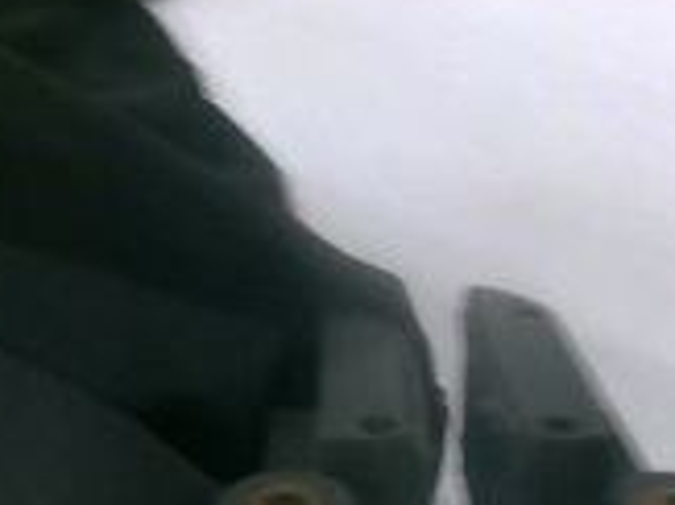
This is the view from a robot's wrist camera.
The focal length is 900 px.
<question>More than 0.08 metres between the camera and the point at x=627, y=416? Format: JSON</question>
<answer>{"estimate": true}</answer>
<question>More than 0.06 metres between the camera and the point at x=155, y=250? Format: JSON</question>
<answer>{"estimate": true}</answer>
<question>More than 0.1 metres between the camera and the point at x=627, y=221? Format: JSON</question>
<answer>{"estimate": true}</answer>
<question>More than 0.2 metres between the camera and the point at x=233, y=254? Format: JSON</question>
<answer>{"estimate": false}</answer>
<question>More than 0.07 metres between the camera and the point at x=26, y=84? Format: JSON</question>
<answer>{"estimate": true}</answer>
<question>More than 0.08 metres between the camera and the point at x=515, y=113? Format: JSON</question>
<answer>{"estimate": true}</answer>
